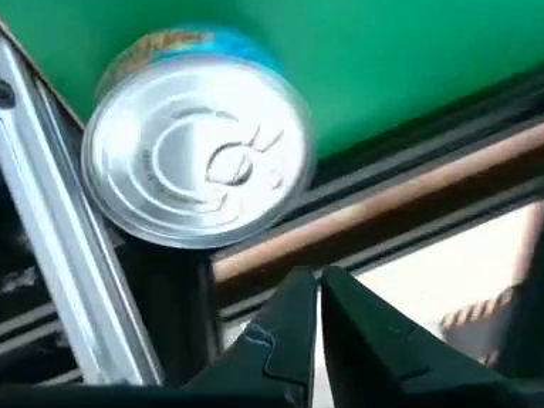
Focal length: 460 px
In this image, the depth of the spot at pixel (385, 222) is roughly 10.0 inches.
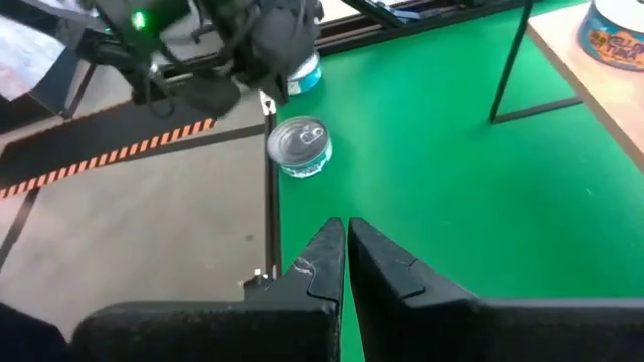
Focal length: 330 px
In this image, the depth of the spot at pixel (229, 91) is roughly 13.5 inches.
